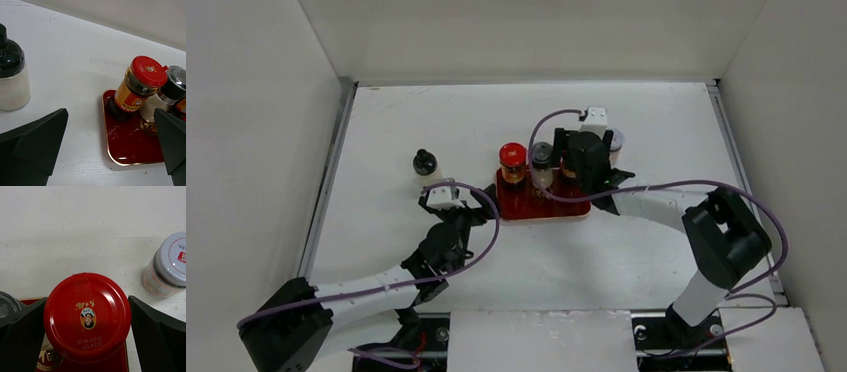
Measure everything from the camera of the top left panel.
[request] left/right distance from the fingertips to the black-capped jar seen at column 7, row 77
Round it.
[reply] Left by 14 cm.
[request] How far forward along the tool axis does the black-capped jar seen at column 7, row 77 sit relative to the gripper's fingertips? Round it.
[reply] 7 cm.
